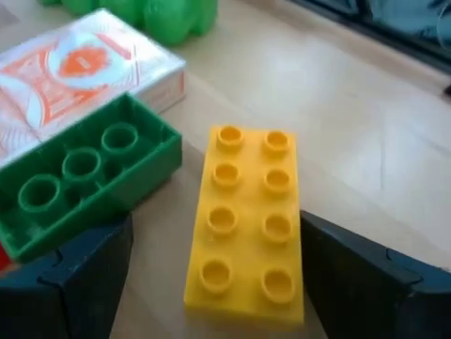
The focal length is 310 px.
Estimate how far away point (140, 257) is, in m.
0.104
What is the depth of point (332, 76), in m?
0.155
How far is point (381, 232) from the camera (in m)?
0.109
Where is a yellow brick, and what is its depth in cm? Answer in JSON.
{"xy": [245, 218], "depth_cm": 9.1}
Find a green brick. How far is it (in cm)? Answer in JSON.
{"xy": [78, 174], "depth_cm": 10.3}
